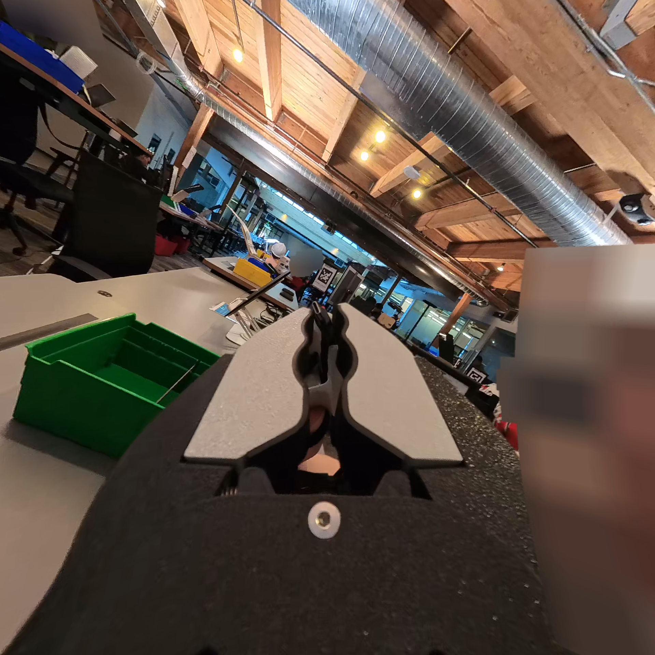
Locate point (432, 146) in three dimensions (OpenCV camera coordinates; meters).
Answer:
(1.312, -2.271, 3.449)

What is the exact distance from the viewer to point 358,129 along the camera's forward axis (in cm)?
445.9

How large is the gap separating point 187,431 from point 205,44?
6.521 metres

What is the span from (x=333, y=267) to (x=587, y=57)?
89.82 inches

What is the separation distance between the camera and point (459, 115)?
2.092m

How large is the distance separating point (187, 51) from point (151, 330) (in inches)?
259.42

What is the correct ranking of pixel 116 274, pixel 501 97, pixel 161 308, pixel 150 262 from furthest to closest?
pixel 501 97
pixel 150 262
pixel 116 274
pixel 161 308

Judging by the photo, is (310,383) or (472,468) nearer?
(472,468)

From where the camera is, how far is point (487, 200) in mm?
4074

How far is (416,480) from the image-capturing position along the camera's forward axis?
0.061 meters

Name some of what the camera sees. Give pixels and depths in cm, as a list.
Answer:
- grey table [32,496]: 27.4 cm
- green bin [88,375]: 31.4 cm

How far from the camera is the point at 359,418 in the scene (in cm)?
7.3

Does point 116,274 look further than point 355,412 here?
Yes

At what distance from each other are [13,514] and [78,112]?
2.593m

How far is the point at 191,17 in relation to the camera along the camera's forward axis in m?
3.799

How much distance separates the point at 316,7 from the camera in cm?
188.8

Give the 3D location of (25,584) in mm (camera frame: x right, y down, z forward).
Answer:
(-244, 208, 222)

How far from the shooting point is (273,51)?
3699 millimetres
